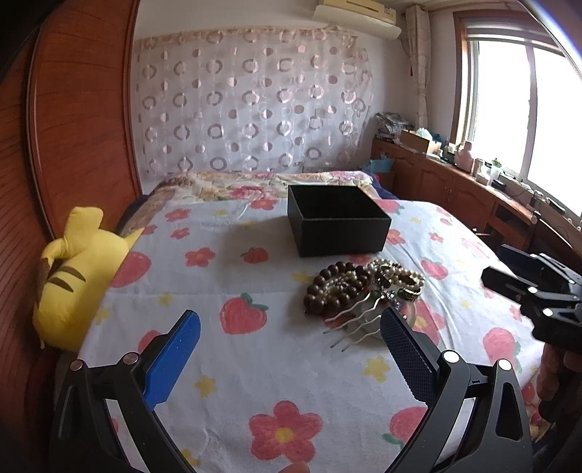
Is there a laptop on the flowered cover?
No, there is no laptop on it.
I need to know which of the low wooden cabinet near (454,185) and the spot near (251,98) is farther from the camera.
The spot near (251,98).
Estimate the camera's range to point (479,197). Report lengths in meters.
1.01 m.
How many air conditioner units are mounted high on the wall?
One.
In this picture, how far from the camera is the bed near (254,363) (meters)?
0.18 m.
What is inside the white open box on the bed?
The box is black, not white, and its contents can't be seen clearly.
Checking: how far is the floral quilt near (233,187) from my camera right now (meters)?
1.23 m.
